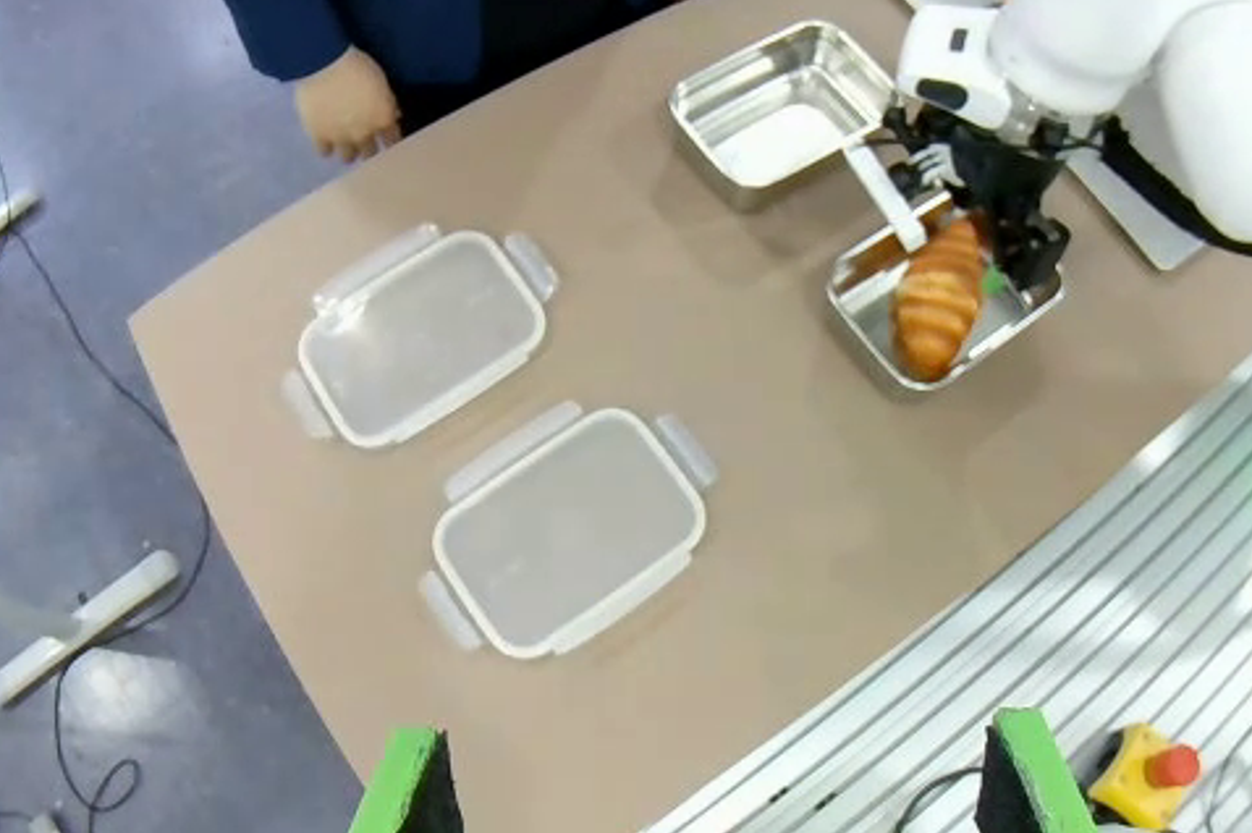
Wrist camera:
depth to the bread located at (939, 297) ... 0.732 meters
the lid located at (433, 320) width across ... 0.215 meters
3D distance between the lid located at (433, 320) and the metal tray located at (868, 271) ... 0.355 meters
